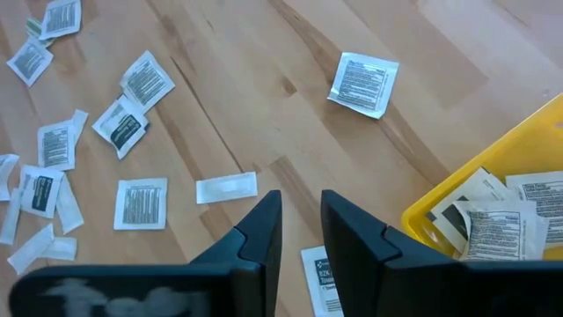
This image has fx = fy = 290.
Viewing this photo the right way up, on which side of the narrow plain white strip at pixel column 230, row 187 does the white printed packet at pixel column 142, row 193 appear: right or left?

left

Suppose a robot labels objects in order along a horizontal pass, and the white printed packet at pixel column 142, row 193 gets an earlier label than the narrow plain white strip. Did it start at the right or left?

left

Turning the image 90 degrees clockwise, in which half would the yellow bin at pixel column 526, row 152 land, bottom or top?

bottom

